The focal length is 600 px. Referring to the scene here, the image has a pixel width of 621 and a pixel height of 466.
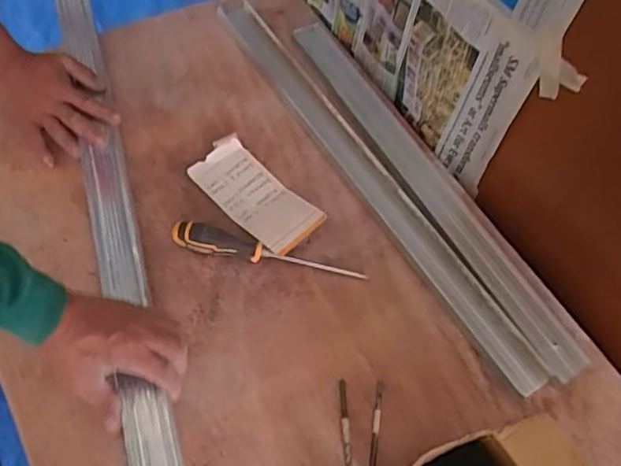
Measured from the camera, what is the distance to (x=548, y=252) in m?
0.75

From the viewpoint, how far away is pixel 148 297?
66.0 centimetres

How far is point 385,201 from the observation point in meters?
0.76

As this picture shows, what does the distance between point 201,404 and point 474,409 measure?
11.40 inches

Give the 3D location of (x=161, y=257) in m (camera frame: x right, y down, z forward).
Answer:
(-0.177, 0.029, 0.713)

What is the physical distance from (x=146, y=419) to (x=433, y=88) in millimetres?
515

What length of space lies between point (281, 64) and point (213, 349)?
43.6 cm

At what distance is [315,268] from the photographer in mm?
708

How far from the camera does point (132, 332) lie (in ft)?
1.90

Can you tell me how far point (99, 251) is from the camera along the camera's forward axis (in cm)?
70.9

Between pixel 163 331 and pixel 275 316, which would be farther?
pixel 275 316

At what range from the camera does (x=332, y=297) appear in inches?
27.40

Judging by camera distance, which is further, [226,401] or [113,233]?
[113,233]

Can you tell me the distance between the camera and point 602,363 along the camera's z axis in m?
0.69

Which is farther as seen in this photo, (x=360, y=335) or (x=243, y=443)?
(x=360, y=335)

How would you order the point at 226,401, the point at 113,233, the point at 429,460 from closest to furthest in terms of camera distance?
the point at 429,460 < the point at 226,401 < the point at 113,233

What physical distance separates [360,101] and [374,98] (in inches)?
0.83

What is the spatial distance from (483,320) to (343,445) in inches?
8.54

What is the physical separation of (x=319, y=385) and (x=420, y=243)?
0.709ft

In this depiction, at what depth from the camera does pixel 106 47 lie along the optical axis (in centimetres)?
85.4

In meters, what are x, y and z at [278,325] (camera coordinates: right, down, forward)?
(-0.036, 0.105, 0.676)

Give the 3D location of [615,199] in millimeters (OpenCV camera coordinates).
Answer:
(329, -36, 646)

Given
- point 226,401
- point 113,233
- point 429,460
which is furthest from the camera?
point 113,233
